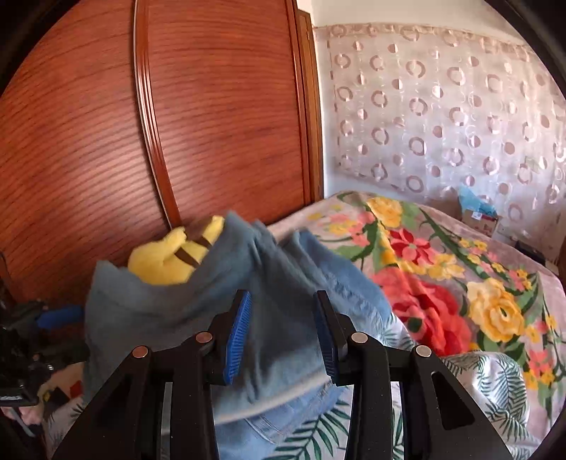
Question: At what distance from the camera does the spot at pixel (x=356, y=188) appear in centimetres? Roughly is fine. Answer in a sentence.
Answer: The range from the camera to the spot at pixel (x=356, y=188) is 190cm.

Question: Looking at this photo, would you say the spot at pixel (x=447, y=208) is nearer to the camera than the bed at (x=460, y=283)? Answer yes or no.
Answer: no

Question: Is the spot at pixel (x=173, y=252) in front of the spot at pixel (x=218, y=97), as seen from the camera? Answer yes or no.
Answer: yes

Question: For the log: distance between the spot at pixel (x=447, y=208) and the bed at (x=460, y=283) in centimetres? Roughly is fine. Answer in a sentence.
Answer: The distance separating the spot at pixel (x=447, y=208) and the bed at (x=460, y=283) is roughly 107cm.

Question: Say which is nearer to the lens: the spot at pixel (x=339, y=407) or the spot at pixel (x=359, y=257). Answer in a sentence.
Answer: Between the spot at pixel (x=339, y=407) and the spot at pixel (x=359, y=257), the one that comes first in depth is the spot at pixel (x=339, y=407).

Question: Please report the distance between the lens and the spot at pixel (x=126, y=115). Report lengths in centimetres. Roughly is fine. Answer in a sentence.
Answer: The camera sees the spot at pixel (x=126, y=115) at a depth of 46cm.

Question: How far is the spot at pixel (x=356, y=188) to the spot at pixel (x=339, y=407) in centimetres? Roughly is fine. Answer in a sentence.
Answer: The estimated distance from the spot at pixel (x=339, y=407) to the spot at pixel (x=356, y=188) is 195cm.

